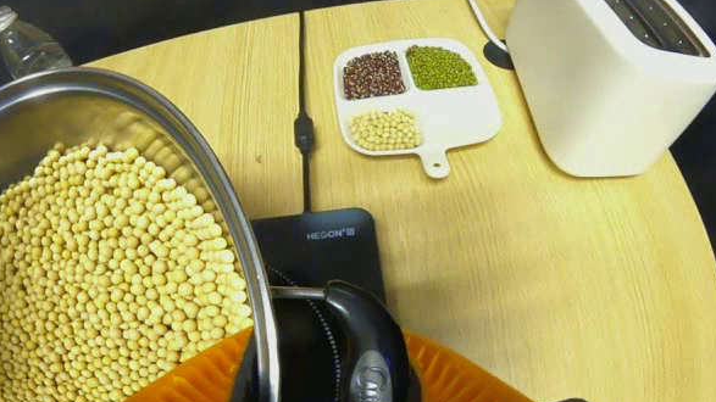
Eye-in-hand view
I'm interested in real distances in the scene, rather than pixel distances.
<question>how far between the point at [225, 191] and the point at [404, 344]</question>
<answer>Approximately 7.9 cm.</answer>
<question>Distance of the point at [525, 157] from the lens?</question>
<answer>Somewhere near 28.7 cm.</answer>
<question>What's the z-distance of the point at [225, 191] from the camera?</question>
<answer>It's 11.6 cm away.</answer>
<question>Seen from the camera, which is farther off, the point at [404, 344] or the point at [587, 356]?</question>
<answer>It's the point at [587, 356].</answer>
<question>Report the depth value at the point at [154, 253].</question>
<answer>16.4 cm, roughly.</answer>
